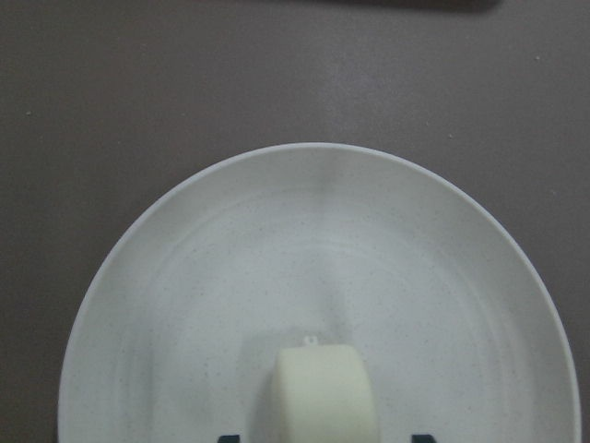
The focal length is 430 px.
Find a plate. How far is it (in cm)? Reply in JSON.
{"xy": [338, 244], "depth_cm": 20.7}
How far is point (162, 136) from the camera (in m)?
0.22
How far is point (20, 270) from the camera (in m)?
0.19
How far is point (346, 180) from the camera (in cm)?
20.5
